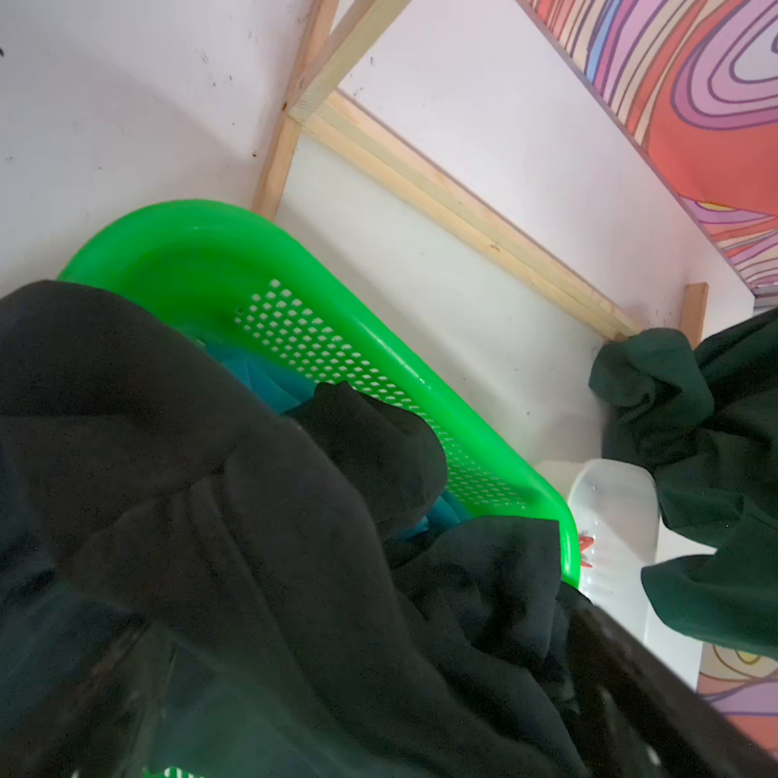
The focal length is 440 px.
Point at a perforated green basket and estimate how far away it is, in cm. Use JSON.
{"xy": [215, 271], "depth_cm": 21.8}
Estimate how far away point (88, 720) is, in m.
0.07
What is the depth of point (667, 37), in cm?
45.7
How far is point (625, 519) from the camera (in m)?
0.48
